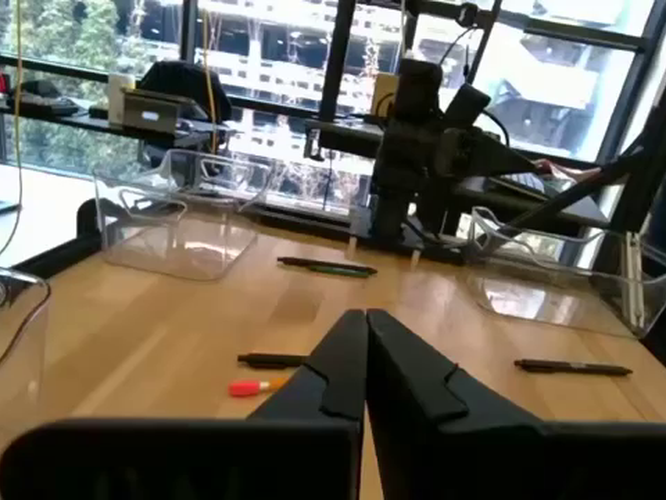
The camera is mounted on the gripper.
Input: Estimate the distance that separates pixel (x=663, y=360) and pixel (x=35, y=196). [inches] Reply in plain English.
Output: Between pixel (x=663, y=360) and pixel (x=35, y=196), the distance is 118.5 in.
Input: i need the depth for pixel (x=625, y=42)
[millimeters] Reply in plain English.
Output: Relative to the camera, pixel (x=625, y=42) sits at a depth of 2656 mm.
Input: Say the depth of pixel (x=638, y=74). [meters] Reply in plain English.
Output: Relative to the camera, pixel (x=638, y=74) sits at a depth of 2.682 m.
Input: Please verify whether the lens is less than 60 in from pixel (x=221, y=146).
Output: No
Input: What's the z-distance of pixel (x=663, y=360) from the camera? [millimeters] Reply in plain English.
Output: In camera coordinates, pixel (x=663, y=360) has a depth of 605 mm.
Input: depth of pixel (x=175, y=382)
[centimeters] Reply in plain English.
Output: The z-distance from the camera to pixel (x=175, y=382) is 38.4 cm.
